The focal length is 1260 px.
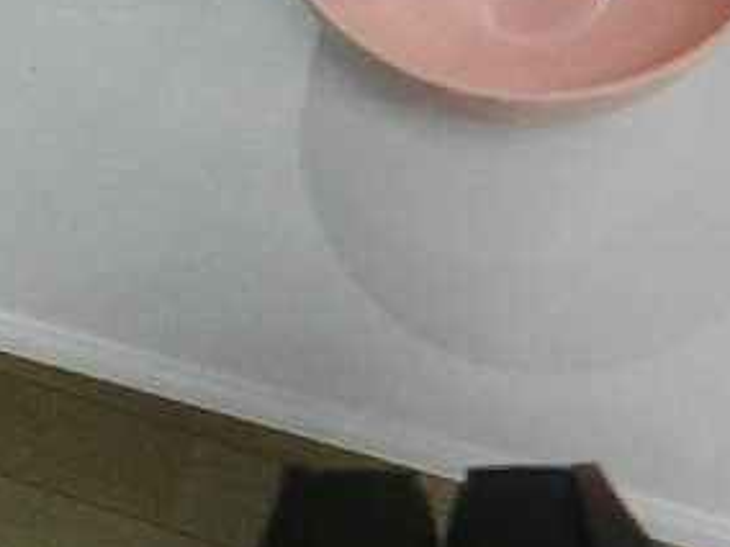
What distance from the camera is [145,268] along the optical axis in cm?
33.8

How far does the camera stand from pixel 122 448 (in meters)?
1.101

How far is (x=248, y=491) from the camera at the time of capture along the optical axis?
108.5 centimetres

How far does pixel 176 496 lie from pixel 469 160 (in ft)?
2.604

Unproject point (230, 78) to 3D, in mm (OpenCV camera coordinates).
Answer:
(-38, -55, 355)

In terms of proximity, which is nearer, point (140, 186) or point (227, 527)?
point (140, 186)

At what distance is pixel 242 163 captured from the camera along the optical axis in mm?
347

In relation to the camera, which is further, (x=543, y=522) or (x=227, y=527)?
(x=227, y=527)

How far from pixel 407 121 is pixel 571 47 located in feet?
0.163

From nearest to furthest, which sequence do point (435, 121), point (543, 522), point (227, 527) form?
point (543, 522) < point (435, 121) < point (227, 527)

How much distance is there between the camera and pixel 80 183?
0.346 metres

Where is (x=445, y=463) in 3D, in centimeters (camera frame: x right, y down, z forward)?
(2.0, 4.8, 32.0)

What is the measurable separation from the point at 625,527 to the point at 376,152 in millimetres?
256

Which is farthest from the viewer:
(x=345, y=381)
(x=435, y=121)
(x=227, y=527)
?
(x=227, y=527)

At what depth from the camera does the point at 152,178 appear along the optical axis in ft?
1.136

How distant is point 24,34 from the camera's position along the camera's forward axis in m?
0.360

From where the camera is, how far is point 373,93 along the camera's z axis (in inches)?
13.93

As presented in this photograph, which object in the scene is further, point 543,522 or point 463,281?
point 463,281

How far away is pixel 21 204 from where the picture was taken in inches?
13.56

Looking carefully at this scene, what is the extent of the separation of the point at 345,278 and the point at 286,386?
0.107 feet

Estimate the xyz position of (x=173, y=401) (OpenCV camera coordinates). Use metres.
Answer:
(-0.054, 0.036, 0.362)

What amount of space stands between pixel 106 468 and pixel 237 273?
798 mm

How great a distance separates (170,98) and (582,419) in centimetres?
14.3
